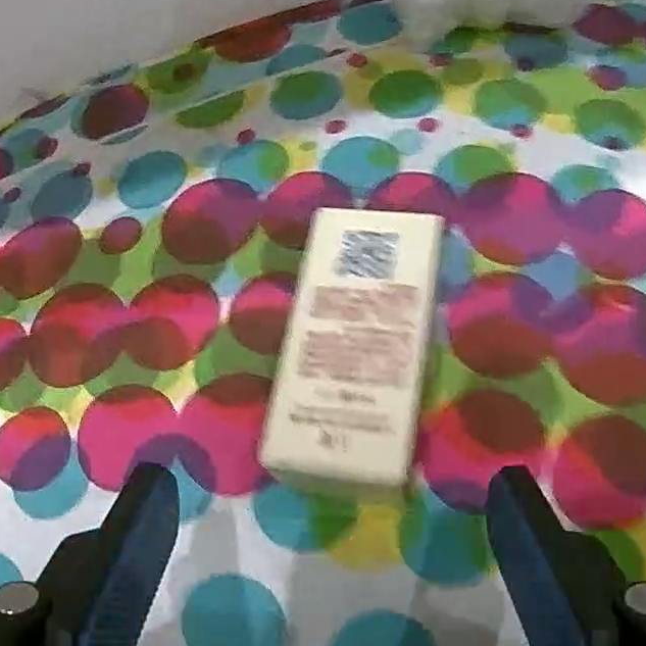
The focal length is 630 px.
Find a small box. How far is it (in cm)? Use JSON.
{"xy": [343, 413], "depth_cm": 11.9}
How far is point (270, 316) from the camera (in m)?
0.17
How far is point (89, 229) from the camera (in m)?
0.19
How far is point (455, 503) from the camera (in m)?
0.14
